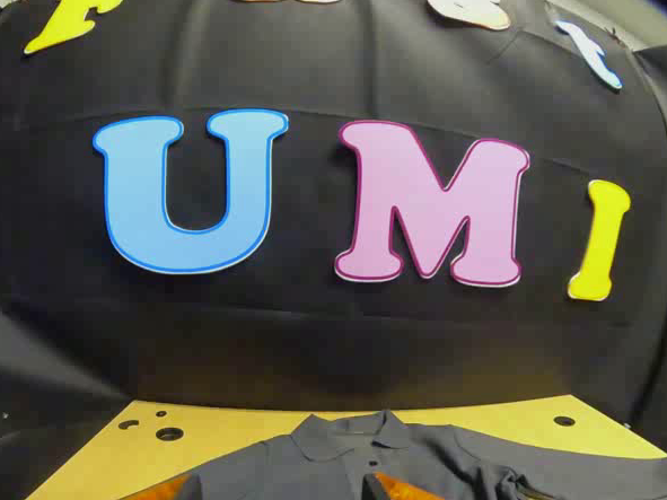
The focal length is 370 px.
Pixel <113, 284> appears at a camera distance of 55.6cm.
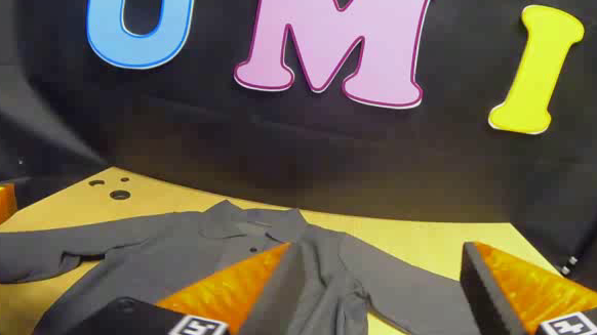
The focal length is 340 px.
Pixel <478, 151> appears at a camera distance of 62.5cm.
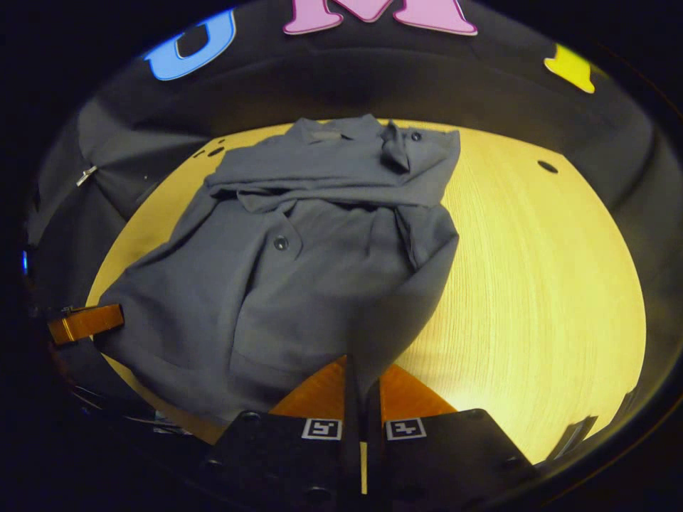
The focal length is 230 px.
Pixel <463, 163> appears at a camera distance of 31.5cm.
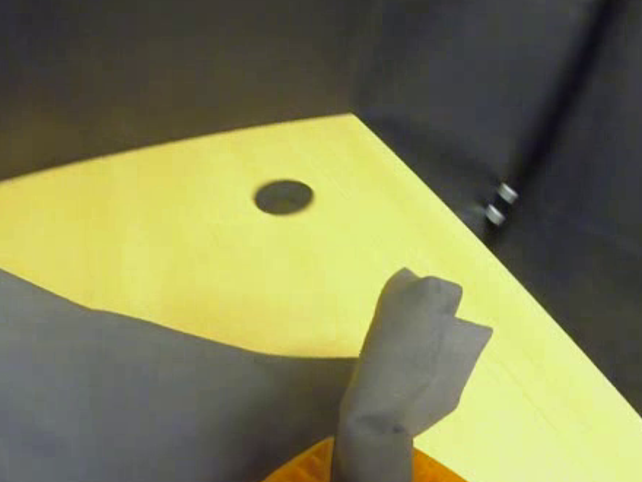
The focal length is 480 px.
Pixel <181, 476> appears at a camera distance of 18.7cm.
